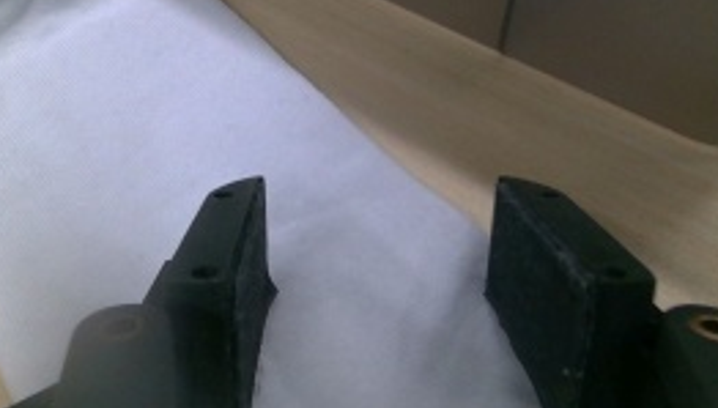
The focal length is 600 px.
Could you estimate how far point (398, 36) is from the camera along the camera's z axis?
14.2 centimetres

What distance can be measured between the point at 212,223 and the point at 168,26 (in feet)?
0.273

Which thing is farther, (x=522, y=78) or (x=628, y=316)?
(x=522, y=78)

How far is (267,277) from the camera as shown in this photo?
4.42 inches

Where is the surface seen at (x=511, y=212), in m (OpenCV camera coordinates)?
(0.022, 0.001, 0.087)

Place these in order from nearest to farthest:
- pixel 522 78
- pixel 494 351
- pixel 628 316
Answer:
pixel 628 316 → pixel 494 351 → pixel 522 78

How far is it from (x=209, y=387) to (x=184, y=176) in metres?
0.063

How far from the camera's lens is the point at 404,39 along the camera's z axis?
141 mm

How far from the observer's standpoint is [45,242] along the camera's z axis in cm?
11.8

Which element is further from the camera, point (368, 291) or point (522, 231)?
point (368, 291)

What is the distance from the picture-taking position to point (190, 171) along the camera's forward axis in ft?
0.413

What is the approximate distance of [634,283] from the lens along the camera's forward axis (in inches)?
2.66

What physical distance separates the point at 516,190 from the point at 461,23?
61 millimetres

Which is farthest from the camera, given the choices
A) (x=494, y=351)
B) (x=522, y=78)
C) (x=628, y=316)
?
(x=522, y=78)

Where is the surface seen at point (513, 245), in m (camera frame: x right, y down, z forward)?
(0.022, 0.006, 0.086)

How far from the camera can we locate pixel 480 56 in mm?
138

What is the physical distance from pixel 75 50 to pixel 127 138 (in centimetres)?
3.3

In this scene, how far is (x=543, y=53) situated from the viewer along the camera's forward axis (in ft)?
0.424

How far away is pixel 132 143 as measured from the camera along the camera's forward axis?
12.9 centimetres

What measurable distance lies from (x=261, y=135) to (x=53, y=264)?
1.97 inches

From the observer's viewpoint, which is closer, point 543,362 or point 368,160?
point 543,362

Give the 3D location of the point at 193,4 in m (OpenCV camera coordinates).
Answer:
(-0.042, -0.051, 0.147)
